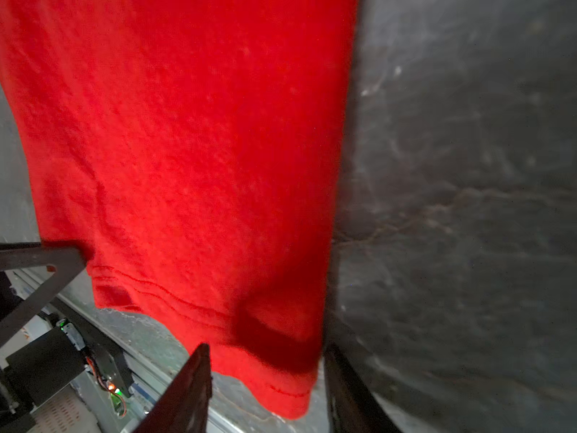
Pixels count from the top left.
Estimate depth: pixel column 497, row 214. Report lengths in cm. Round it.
Around 6 centimeters.
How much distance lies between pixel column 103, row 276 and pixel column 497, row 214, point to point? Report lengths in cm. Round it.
19 centimeters
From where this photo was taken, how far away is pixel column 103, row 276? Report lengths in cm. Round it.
About 15 centimeters.
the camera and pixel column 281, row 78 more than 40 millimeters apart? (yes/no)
yes
